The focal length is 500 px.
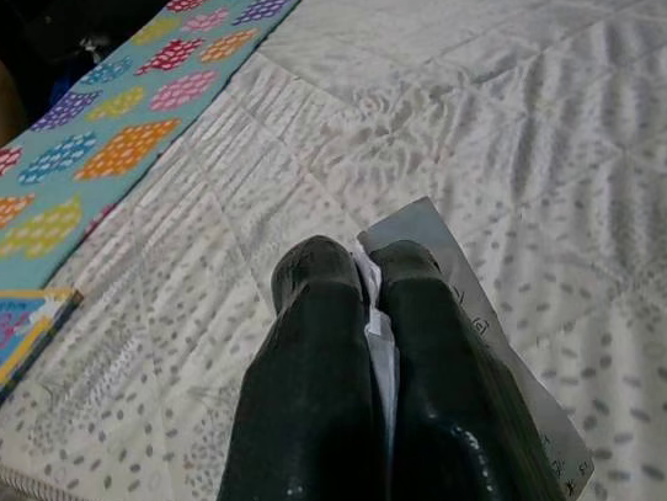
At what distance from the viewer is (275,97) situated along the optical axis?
68.7 cm

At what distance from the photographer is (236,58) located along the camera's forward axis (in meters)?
0.860

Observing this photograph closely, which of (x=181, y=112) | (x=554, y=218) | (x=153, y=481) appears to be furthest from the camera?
(x=181, y=112)

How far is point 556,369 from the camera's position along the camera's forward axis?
0.275 m

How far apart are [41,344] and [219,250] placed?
18.1cm

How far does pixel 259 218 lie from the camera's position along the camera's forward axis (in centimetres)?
47.9

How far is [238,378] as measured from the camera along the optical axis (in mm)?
344

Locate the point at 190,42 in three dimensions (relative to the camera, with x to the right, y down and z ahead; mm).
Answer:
(-297, -430, 1013)

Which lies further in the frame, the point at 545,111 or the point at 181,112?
the point at 181,112

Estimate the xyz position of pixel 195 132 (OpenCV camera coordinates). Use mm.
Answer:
(-194, -165, 691)

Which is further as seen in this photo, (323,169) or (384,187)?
(323,169)

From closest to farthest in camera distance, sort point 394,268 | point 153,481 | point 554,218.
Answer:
1. point 394,268
2. point 153,481
3. point 554,218

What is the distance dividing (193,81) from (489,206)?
25.09 inches

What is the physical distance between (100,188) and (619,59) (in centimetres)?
62.1

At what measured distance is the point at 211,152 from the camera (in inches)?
24.70

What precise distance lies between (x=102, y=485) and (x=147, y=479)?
3.4cm

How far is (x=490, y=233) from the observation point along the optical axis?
36.5cm

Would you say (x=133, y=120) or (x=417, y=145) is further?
(x=133, y=120)

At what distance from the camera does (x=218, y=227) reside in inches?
19.41

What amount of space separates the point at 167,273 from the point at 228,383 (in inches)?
6.33

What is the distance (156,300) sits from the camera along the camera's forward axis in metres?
0.439

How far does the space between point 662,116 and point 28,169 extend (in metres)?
0.865

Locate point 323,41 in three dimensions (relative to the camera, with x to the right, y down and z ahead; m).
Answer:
(-0.017, -0.333, 0.786)
